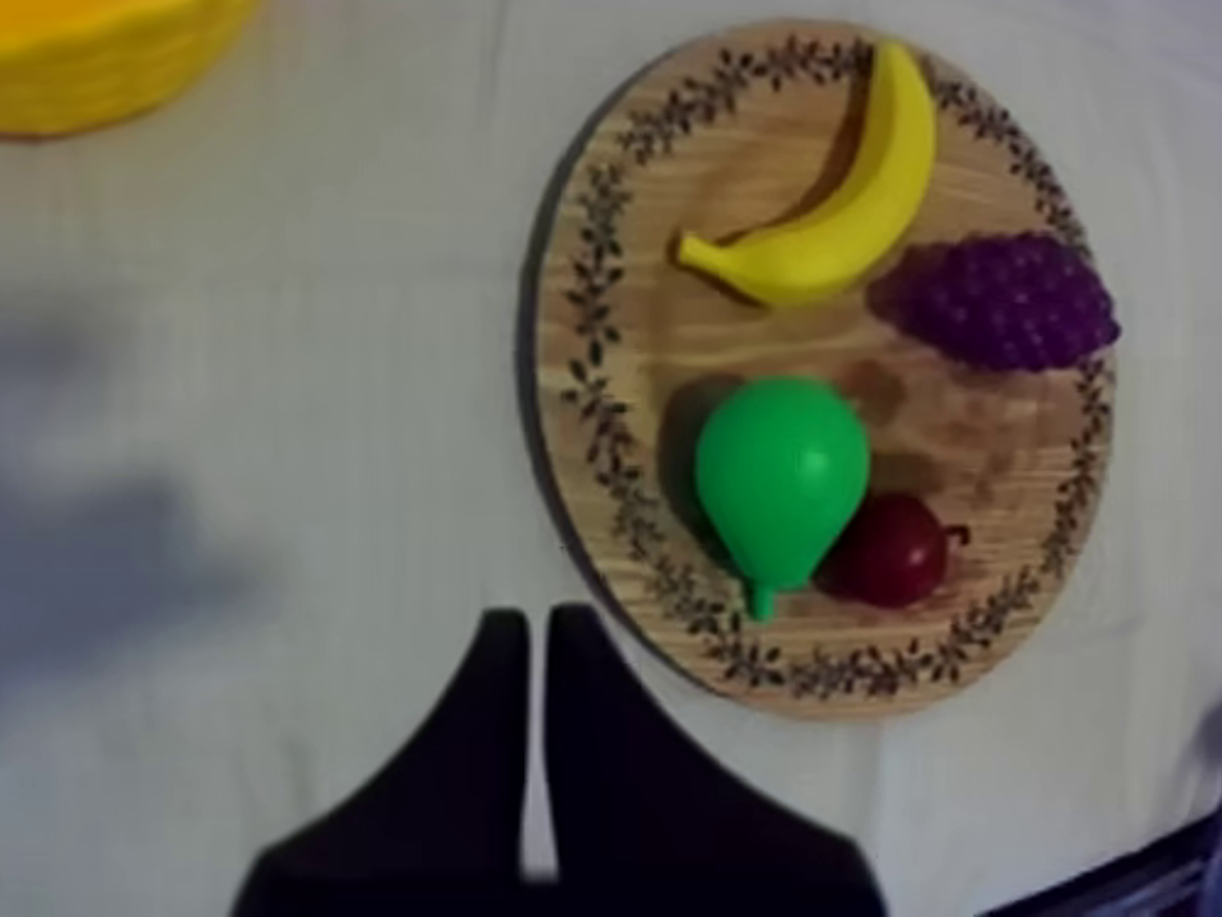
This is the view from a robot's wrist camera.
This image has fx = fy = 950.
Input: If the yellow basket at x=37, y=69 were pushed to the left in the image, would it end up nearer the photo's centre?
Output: no
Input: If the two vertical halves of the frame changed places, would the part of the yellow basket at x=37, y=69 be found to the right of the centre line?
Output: yes
